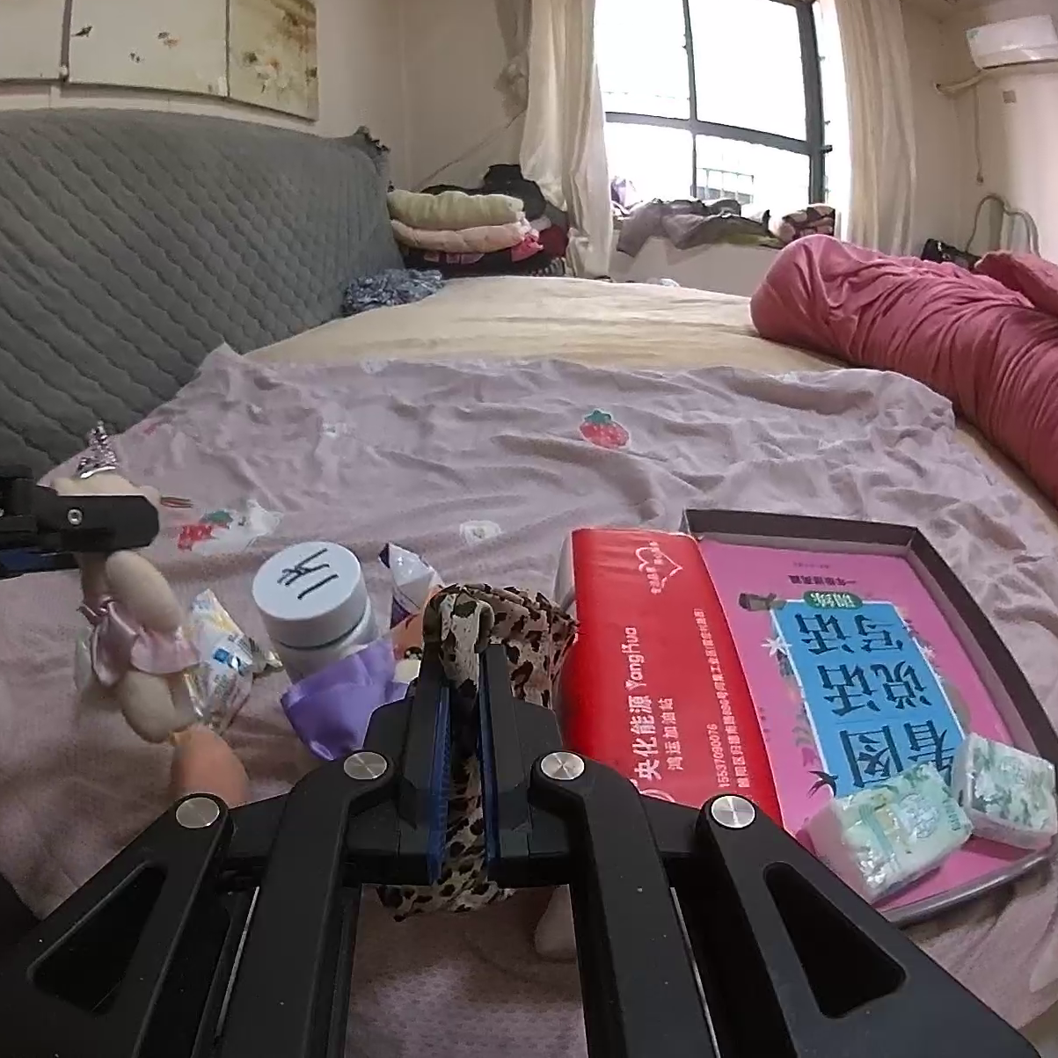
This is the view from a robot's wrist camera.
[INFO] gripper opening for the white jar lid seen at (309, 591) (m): 0.045
